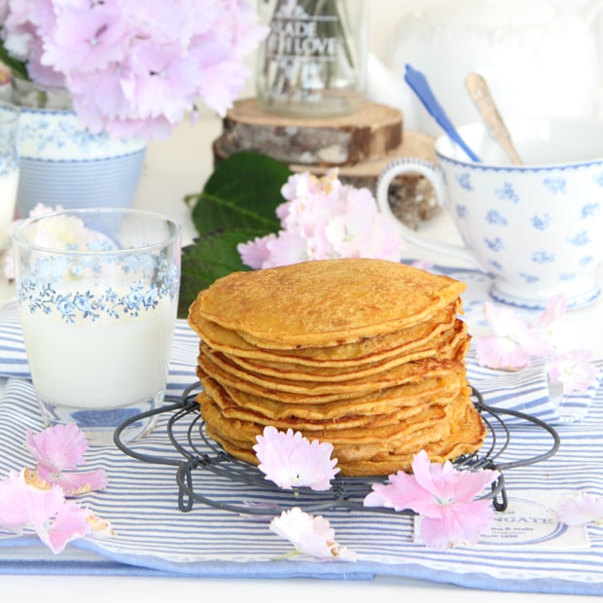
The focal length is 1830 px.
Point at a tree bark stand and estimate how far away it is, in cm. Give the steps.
Pixel: (337, 149)
Edges: (224, 120), (429, 183)
Size in the image = √((429 - 224)² + (183 - 120)²) = 214 px
Actual size ≈ 12.0 cm
Distance = focal length · actual size / size in the image = 1830 · 12.0 / 214 = 102.6 cm
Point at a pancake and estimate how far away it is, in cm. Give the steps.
Pixel: (338, 362)
Edges: (199, 339), (468, 383)
Size in the image = √((468 - 199)² + (383 - 339)²) = 273 px
Actual size ≈ 10.2 cm
Distance = focal length · actual size / size in the image = 1830 · 10.2 / 273 = 68.4 cm
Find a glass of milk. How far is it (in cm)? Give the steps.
Pixel: (98, 315)
Edges: (93, 207), (104, 443)
Size in the image = √((104 - 93)² + (443 - 207)²) = 236 px
Actual size ≈ 9.5 cm
Distance = focal length · actual size / size in the image = 1830 · 9.5 / 236 = 73.7 cm
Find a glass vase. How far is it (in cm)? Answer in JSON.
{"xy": [312, 48], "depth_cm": 105.0}
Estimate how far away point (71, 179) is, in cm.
96.8
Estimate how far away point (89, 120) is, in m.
0.938
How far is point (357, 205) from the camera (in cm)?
85.8
